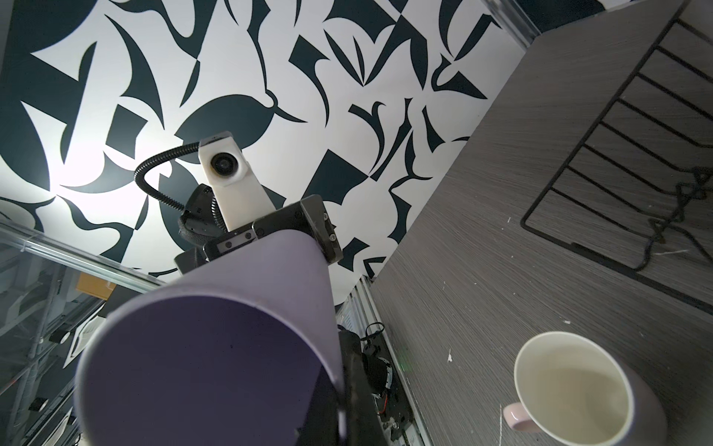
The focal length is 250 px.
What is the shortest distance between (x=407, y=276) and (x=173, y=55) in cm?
70.2

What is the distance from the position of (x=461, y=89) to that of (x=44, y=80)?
0.947 m

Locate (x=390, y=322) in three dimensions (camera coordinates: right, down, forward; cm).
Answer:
(12.1, 21.8, 59.8)

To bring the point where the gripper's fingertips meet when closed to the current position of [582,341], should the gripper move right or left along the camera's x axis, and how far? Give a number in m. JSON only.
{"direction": "right", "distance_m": 0.209}

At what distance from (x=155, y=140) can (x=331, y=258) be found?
1.999 ft

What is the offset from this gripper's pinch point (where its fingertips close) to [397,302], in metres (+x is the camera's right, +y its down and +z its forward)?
(0.140, 0.126, 0.513)

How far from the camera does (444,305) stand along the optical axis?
48.1 cm

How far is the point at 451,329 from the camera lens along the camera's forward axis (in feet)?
1.469

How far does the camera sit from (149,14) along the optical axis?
0.509 meters

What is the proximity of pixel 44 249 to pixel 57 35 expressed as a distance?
457 mm

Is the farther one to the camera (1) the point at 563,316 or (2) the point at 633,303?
(1) the point at 563,316

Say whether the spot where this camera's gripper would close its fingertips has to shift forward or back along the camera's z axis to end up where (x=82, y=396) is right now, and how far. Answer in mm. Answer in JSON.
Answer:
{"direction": "back", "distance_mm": 19}

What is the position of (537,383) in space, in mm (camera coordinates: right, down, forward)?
(192, 144, 242)

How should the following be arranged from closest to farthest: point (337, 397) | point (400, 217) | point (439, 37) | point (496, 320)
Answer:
point (337, 397), point (496, 320), point (439, 37), point (400, 217)

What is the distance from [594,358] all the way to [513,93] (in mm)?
543

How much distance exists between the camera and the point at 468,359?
1.305 ft

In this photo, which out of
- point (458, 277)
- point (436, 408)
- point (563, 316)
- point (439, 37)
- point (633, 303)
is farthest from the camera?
point (439, 37)

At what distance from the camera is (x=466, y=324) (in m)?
0.427

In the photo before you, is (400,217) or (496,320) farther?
(400,217)

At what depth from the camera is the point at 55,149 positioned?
0.562 m

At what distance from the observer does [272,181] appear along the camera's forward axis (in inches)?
26.07

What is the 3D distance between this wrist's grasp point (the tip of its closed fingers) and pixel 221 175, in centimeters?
18.6

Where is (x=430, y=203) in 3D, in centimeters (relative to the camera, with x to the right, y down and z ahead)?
(23.9, -5.4, 66.0)

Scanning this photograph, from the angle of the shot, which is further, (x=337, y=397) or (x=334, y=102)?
(x=334, y=102)

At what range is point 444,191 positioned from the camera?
0.630 m

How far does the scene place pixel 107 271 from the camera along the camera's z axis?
65.6 cm

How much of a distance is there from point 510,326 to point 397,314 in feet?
0.839
